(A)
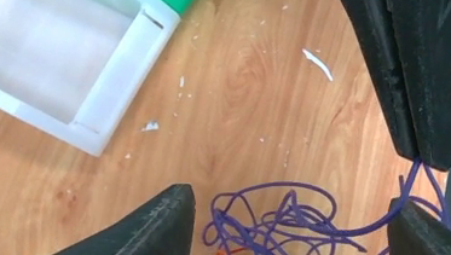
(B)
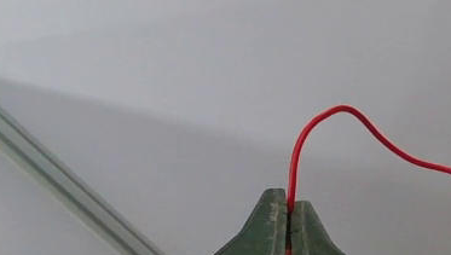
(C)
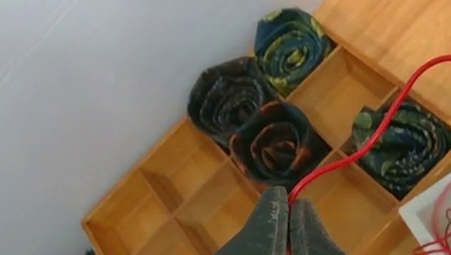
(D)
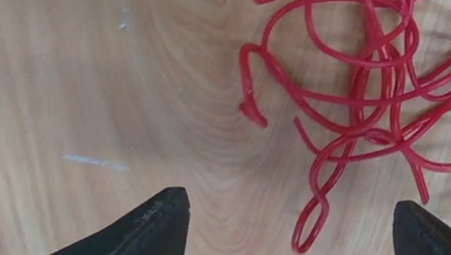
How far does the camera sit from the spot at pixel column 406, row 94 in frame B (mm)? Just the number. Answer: 674
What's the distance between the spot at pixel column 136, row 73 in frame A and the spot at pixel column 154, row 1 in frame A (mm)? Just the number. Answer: 52
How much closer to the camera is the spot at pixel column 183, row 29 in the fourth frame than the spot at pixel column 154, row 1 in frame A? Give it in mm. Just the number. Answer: 222
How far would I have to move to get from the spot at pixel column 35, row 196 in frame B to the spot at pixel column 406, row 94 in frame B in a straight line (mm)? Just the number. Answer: 497
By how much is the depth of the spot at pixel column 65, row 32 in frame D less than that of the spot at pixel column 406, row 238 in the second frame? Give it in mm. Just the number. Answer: 563
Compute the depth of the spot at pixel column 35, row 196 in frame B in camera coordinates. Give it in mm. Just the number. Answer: 692
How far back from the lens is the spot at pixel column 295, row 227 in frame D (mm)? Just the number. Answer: 195
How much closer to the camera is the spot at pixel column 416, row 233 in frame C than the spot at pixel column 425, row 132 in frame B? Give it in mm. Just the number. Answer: 301
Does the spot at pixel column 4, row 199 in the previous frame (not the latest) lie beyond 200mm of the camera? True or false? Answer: true
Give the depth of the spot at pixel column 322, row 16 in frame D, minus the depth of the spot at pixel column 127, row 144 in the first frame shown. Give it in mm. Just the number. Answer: -258
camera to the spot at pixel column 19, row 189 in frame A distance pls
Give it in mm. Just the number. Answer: 417
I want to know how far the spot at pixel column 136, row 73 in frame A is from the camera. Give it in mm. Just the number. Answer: 387
